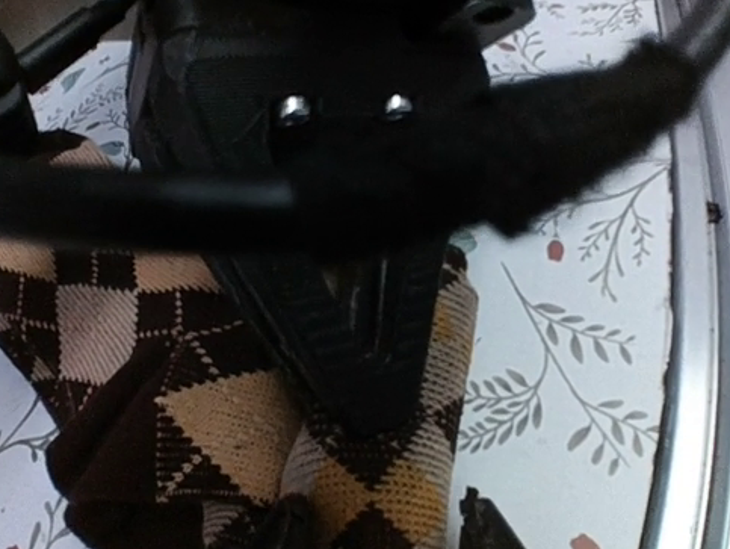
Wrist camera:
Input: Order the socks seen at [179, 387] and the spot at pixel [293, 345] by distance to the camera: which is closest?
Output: The closer one is the spot at pixel [293, 345].
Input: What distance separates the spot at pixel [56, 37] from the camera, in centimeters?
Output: Approximately 8.8 centimeters.
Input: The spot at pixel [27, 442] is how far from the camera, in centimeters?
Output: I'd estimate 13.7 centimeters.
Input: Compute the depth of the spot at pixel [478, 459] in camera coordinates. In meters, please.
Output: The camera is 0.117 meters from the spot at pixel [478, 459].
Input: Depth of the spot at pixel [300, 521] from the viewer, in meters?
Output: About 0.085 meters from the camera.
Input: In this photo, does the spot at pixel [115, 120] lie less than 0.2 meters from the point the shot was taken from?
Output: Nope.
